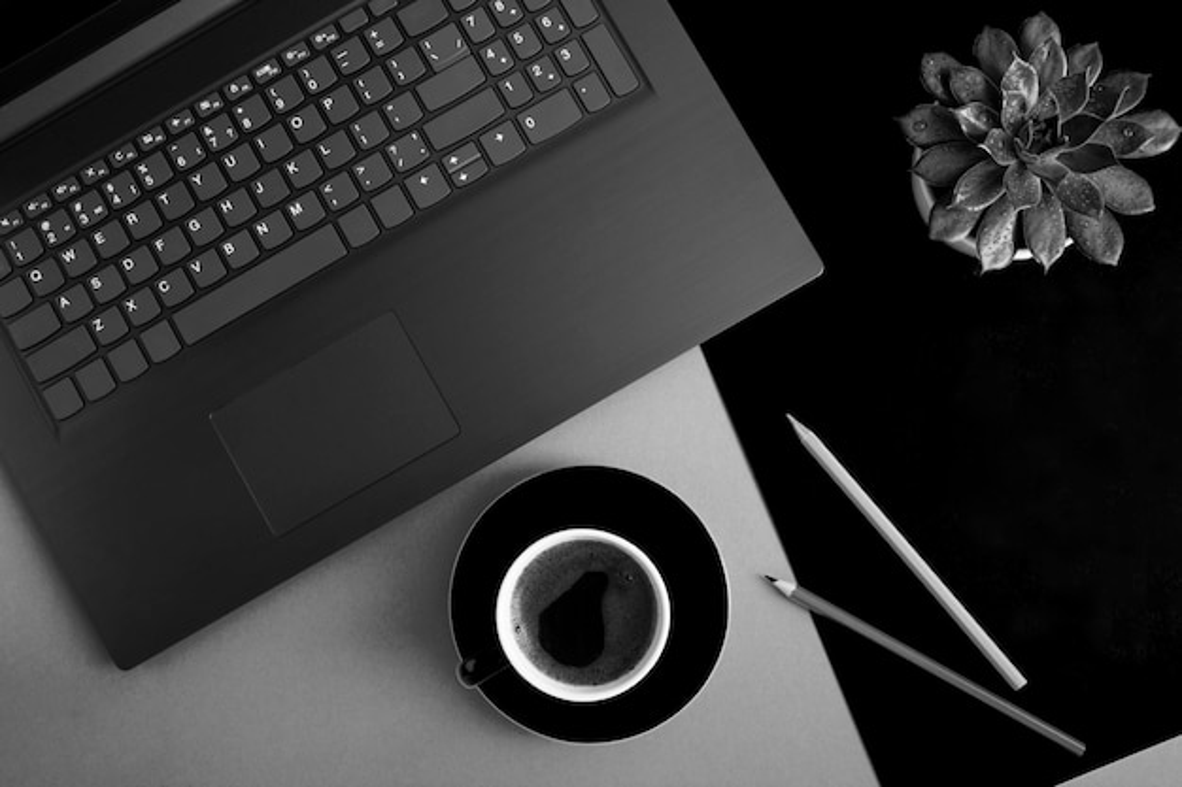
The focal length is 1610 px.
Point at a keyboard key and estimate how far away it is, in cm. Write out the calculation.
Position in the image: (259, 284)
Opposite edges: (180, 331), (338, 238)
Span in the image = √((338 − 180)² + (331 − 238)²) = 183 px
True span ≈ 9.0 cm
Distance from the camera = focal length × true span ÷ span in the image = 1610 × 9.0 ÷ 183 = 79.2 cm
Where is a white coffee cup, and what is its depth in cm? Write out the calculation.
Position in the image: (620, 629)
Opposite edges: (503, 578), (663, 648)
Span in the image = √((663 − 503)² + (648 − 578)²) = 175 px
True span ≈ 8.4 cm
Distance from the camera = focal length × true span ÷ span in the image = 1610 × 8.4 ÷ 175 = 77.3 cm
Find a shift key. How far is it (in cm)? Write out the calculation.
Position in the image: (463, 119)
Opposite edges: (431, 140), (499, 99)
Span in the image = √((499 − 431)² + (140 − 99)²) = 79 px
True span ≈ 3.9 cm
Distance from the camera = focal length × true span ÷ span in the image = 1610 × 3.9 ÷ 79 = 79.5 cm
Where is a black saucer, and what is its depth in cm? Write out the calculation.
Position in the image: (631, 523)
Opposite edges: (505, 493), (690, 699)
Span in the image = √((690 − 505)² + (699 − 493)²) = 277 px
True span ≈ 13.7 cm
Distance from the camera = focal length × true span ÷ span in the image = 1610 × 13.7 ÷ 277 = 79.6 cm
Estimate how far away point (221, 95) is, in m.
0.796
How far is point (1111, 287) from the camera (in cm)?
82.7
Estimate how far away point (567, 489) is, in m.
0.803
